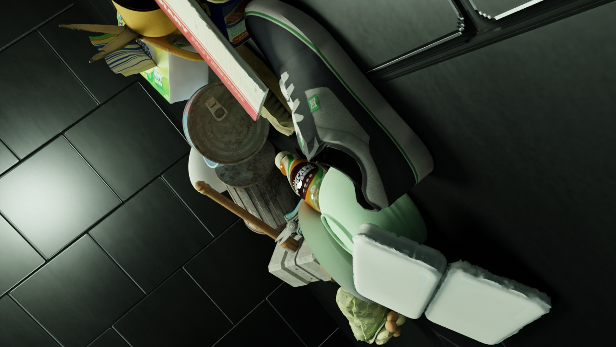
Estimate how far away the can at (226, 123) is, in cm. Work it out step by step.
Opposite edges: (189, 98), (256, 154)
True size ≈ 13.8 cm
Apparent size = √((256 − 189)² + (154 − 98)²) = 87 px
Focal length ≈ 440 px
Distance = focal length × true size ÷ apparent size = 440 × 13.8 ÷ 87 = 69.8 cm
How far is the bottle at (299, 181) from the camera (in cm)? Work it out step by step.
Opposite edges: (279, 152), (320, 211)
True size ≈ 11.1 cm
Apparent size = √((320 − 279)² + (211 − 152)²) = 72 px
Distance = focal length × true size ÷ apparent size = 440 × 11.1 ÷ 72 = 67.8 cm
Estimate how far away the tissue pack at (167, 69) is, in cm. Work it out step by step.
Opposite edges: (89, 37), (210, 81)
True size ≈ 21.9 cm
Apparent size = √((210 − 89)² + (81 − 37)²) = 129 px
Distance = focal length × true size ÷ apparent size = 440 × 21.9 ÷ 129 = 74.7 cm
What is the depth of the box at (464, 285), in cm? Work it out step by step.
Opposite edges: (352, 237), (546, 313)
True size ≈ 22.7 cm
Apparent size = √((546 − 352)² + (313 − 237)²) = 208 px
Distance = focal length × true size ÷ apparent size = 440 × 22.7 ÷ 208 = 48.0 cm
